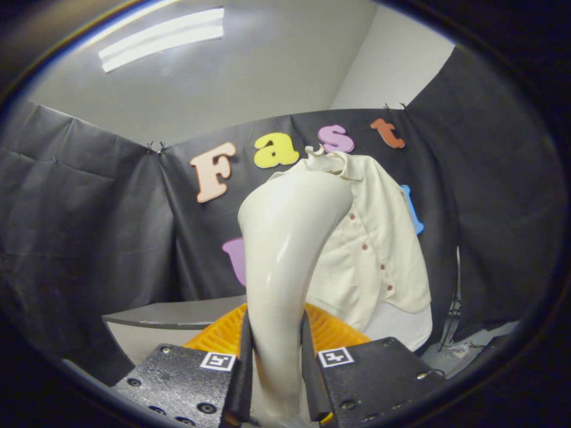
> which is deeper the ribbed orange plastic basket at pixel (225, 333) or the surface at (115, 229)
surface at (115, 229)
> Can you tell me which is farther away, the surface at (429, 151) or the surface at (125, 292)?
surface at (429, 151)
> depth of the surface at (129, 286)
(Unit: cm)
50
